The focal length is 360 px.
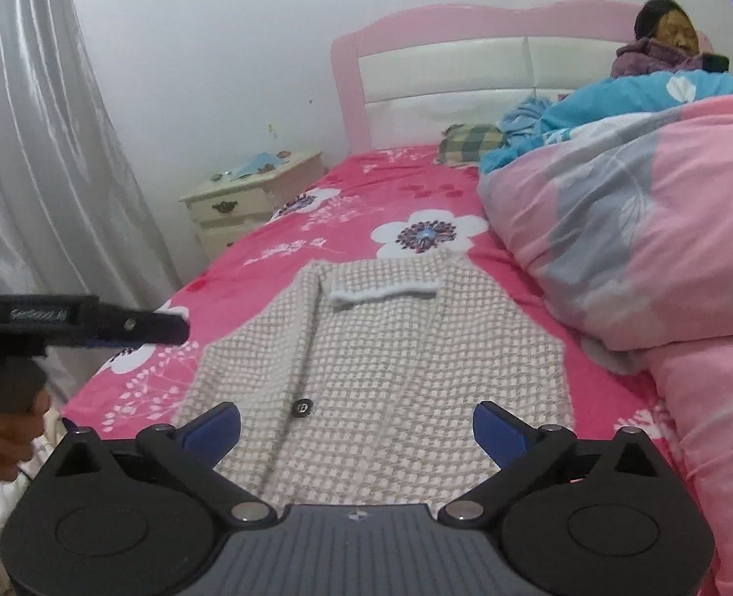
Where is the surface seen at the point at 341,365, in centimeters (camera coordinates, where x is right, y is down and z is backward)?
(-3.0, 8.1, -43.3)

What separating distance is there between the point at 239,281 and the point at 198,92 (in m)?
1.264

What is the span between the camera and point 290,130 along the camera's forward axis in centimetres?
155.6

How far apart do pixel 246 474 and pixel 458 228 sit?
1.890 ft

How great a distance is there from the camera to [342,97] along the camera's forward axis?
1303 millimetres

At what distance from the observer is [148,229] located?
1401mm

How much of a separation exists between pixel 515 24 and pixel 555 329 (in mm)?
1127

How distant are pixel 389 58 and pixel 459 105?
0.318 metres

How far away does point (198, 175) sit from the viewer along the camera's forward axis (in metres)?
1.541

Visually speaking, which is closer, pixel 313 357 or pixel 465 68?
pixel 313 357

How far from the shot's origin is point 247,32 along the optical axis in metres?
1.239

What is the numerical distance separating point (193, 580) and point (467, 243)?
0.652 meters

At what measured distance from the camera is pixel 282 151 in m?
1.566

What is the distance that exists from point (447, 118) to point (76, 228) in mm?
1447

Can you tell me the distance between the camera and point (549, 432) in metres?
0.085

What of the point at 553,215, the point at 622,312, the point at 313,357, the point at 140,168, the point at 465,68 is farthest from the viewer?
the point at 140,168

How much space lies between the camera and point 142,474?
64 mm

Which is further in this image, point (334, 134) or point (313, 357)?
point (334, 134)

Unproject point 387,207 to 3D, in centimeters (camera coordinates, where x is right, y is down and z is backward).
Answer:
(5.1, -22.1, -87.4)

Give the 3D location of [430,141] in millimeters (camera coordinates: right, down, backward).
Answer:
(235, -578, -1251)

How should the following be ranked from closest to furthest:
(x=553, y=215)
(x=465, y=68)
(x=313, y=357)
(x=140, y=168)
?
(x=553, y=215)
(x=313, y=357)
(x=465, y=68)
(x=140, y=168)

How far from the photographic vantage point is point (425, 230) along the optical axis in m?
0.727

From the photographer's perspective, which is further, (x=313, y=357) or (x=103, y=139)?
(x=103, y=139)
